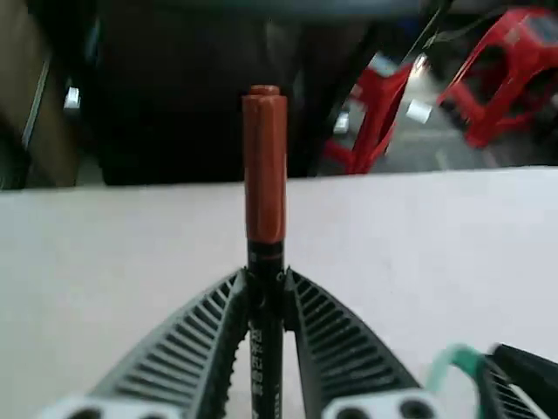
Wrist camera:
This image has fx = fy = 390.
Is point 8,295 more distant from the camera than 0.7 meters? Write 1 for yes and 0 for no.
0
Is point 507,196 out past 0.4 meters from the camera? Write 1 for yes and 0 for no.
1
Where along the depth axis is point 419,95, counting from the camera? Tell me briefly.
That's 1.731 meters.
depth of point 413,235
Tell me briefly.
Depth: 0.443 meters.
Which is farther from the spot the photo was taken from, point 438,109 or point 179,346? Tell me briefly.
Point 438,109 is more distant.
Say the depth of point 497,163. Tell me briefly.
Point 497,163 sits about 1.567 meters away.
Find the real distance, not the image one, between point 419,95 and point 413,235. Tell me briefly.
That's roughly 1.469 meters.
